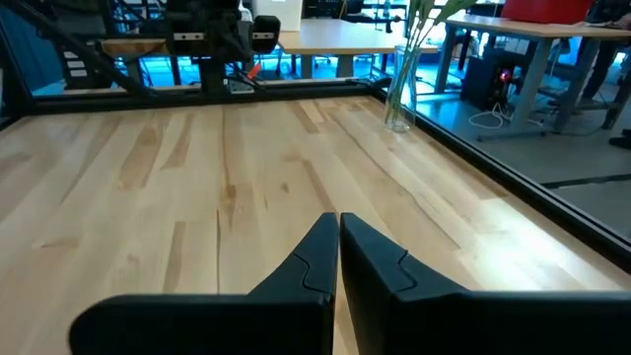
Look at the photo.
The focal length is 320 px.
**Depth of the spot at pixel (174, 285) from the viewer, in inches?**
10.7 inches

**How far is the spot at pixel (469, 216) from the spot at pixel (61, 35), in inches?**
29.1 inches

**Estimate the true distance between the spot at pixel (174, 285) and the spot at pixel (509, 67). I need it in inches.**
141.3 inches

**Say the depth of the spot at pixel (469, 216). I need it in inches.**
14.3 inches

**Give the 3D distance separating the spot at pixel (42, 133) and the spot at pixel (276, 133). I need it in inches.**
15.8 inches

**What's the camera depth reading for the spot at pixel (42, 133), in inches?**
21.5 inches

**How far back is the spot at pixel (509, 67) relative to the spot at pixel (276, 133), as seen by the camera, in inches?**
97.4 inches

